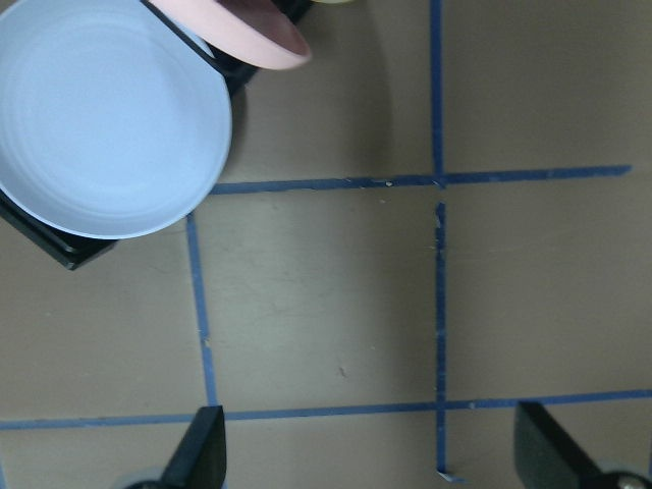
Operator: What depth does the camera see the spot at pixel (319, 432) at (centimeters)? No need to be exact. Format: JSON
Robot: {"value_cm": 51}
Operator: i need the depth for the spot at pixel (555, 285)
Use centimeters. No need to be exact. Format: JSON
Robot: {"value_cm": 48}
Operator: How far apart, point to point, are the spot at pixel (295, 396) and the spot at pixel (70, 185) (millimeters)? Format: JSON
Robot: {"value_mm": 300}
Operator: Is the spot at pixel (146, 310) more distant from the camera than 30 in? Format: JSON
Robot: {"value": false}
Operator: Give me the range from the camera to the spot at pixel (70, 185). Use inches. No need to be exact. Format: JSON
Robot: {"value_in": 16}
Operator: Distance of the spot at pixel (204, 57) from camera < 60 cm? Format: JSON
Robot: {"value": true}
